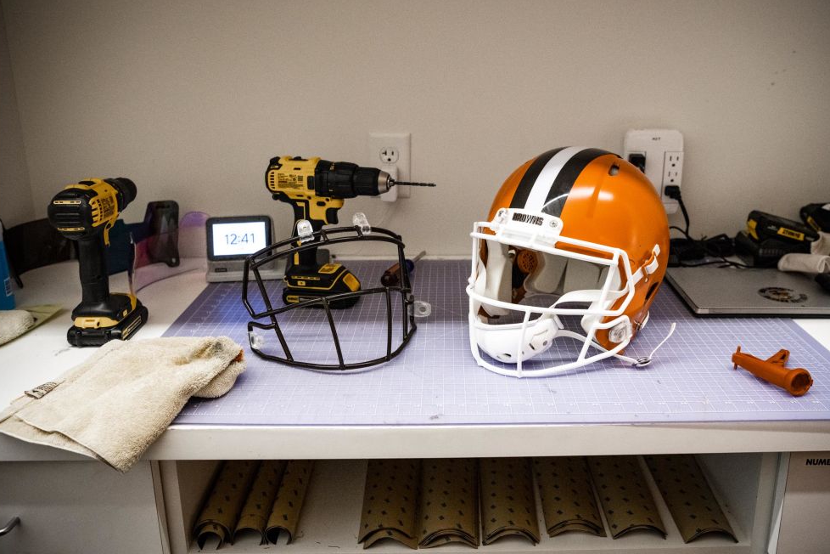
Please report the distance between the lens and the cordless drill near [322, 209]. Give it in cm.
115.8 centimetres.
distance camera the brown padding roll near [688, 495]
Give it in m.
1.041 metres from the camera.
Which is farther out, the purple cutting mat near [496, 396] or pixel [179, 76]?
My answer is pixel [179, 76].
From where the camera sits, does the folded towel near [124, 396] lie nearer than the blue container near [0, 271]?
Yes
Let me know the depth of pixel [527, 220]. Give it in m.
That's 0.955 metres.
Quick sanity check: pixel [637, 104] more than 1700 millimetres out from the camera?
No
